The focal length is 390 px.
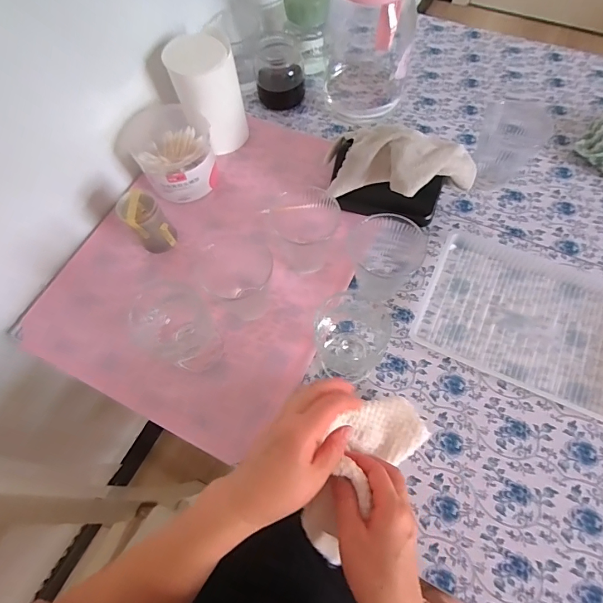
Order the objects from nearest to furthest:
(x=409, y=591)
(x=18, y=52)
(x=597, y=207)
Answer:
(x=409, y=591) → (x=18, y=52) → (x=597, y=207)

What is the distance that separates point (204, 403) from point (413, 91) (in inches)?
22.20

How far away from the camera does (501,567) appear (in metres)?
0.35

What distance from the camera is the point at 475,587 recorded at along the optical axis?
0.34 m

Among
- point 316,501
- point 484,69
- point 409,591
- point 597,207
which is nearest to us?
point 409,591

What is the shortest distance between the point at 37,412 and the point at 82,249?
0.932 feet

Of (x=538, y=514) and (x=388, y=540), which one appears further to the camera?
(x=538, y=514)

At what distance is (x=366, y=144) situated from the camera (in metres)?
0.44

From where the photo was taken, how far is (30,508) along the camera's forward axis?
386mm

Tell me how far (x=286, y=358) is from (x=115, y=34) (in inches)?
18.10

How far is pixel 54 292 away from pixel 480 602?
1.801 ft

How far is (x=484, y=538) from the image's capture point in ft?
1.18

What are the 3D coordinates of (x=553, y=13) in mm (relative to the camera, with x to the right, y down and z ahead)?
(989, -1128, 1510)

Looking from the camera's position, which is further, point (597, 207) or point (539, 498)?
point (597, 207)

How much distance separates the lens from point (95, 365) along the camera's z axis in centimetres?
43.1

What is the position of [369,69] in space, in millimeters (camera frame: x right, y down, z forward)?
(109, -374, 620)

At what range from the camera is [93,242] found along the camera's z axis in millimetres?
505

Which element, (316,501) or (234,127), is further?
(234,127)

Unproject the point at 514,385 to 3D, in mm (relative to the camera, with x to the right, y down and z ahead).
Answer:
(228, 91, 414)

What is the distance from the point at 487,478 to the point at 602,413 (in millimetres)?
142

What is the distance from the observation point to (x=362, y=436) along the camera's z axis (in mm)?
368

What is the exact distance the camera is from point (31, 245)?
48.7cm

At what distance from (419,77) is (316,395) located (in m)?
0.57
